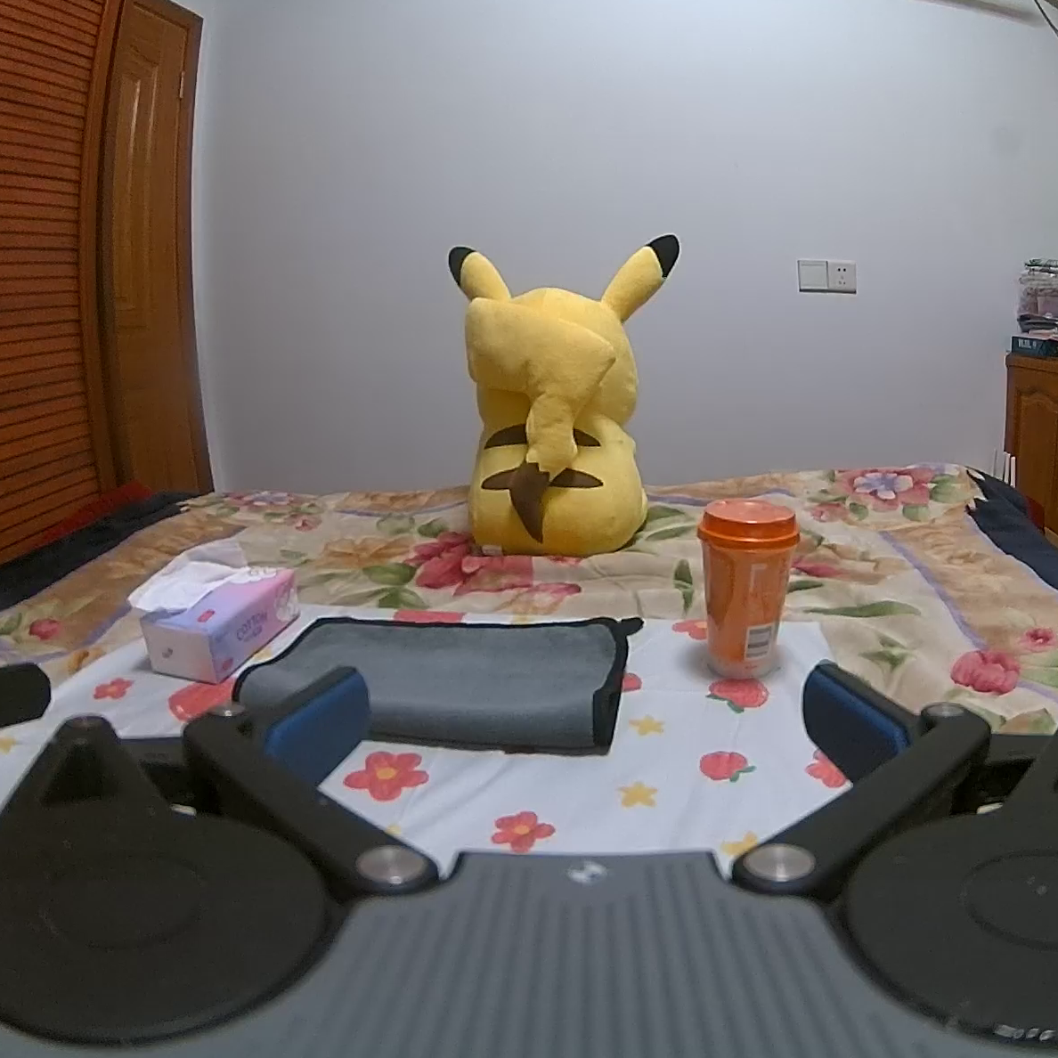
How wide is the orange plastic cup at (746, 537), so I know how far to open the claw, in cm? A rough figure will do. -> around 6 cm
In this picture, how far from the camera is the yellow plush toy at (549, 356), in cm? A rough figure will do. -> around 78 cm
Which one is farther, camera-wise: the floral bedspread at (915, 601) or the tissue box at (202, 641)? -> the floral bedspread
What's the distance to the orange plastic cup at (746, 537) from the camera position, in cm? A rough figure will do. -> around 48 cm
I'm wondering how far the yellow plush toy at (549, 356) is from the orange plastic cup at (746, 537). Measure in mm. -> around 401 mm
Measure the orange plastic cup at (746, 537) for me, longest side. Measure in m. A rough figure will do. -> around 0.14 m
